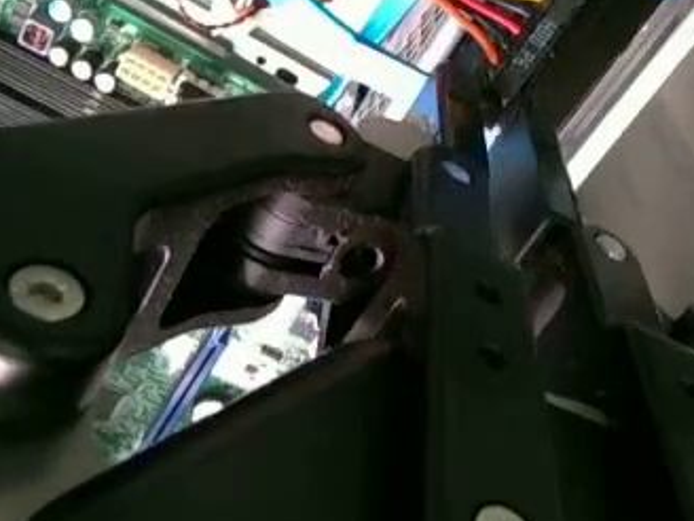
In the actual world, the point at <354, 445> is how far from the point at <661, 257>?
Options: 88 mm | 190 mm
-> 190 mm
In the actual world, the point at <546, 151> is how far from the point at <246, 87>?
Options: 197 mm | 537 mm | 325 mm | 119 mm
-> 197 mm
In the actual world, the point at <132, 13> is how far from the point at <527, 308>?
Options: 255 mm | 117 mm | 1222 mm | 559 mm
-> 255 mm
What is the depth value of the point at <354, 445>?
Options: 157 mm | 79 mm
-> 79 mm
What's the extra depth of the point at <246, 87> beyond the point at <193, 450>?
Options: 121 mm | 248 mm | 508 mm | 1041 mm
-> 248 mm
Could you estimate how far the point at <527, 308> is from the camera?
Options: 94 mm | 58 mm
-> 94 mm
